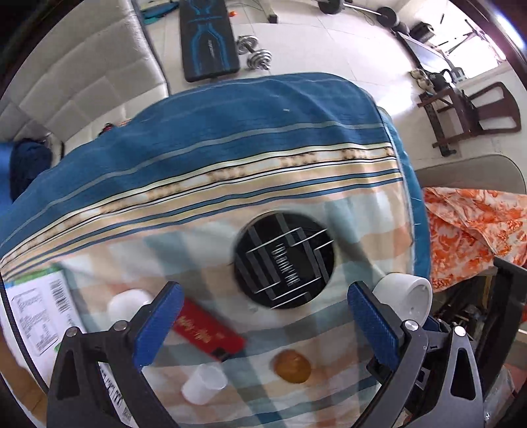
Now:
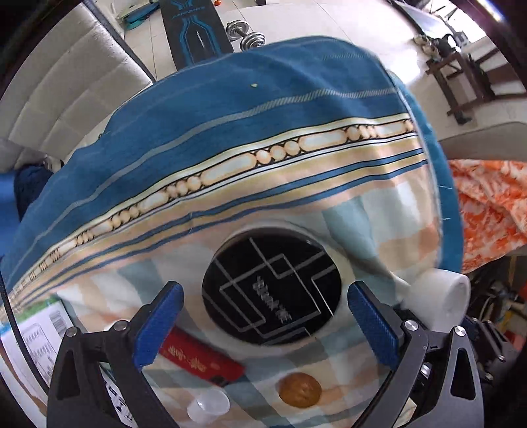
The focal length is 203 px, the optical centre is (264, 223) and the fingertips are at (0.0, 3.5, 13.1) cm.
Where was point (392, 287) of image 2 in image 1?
[371, 274]
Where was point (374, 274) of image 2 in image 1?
[357, 260]
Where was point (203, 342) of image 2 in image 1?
[211, 313]
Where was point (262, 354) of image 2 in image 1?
[263, 325]
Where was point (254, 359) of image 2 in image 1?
[255, 331]
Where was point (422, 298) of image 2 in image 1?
[390, 291]
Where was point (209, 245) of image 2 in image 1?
[235, 223]
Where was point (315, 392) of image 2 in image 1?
[304, 370]
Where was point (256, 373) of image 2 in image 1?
[254, 347]
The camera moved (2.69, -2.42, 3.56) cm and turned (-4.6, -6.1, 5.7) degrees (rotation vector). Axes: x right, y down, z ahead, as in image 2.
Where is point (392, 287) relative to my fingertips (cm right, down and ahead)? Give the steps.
In image 1: (371, 274)
Lens distortion: too large to triangulate
Estimated depth: about 12.0 cm
Right of the camera: about 9.3 cm
Down from the camera: about 4.6 cm
Offset = (right, down, depth) - fingertips = (9.3, 4.6, 12.0) - (0.0, 3.5, 13.1) = (9.3, 1.1, -1.1) cm
Would the fingertips close on that exact spot? no
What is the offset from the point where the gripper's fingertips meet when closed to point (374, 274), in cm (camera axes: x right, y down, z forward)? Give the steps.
In image 1: (357, 260)
Lens distortion: too large to triangulate
Estimated depth: about 11.6 cm
Right of the camera: about 7.2 cm
Down from the camera: about 3.3 cm
Offset = (right, down, depth) - fingertips = (7.2, 3.3, 11.6) - (0.0, 3.5, 13.1) = (7.2, -0.2, -1.5) cm
Would the fingertips close on that exact spot? no
